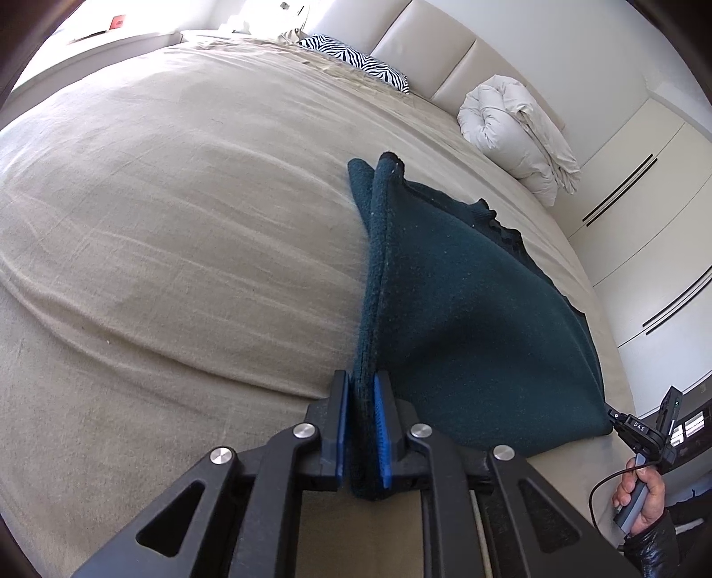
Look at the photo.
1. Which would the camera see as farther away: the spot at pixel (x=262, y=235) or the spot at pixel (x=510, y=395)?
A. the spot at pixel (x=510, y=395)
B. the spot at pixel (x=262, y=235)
A.
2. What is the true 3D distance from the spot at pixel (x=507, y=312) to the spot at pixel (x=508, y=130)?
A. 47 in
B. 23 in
A.
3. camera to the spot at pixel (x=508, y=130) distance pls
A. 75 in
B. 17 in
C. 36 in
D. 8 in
C.
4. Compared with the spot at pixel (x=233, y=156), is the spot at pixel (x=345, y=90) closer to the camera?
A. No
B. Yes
A.
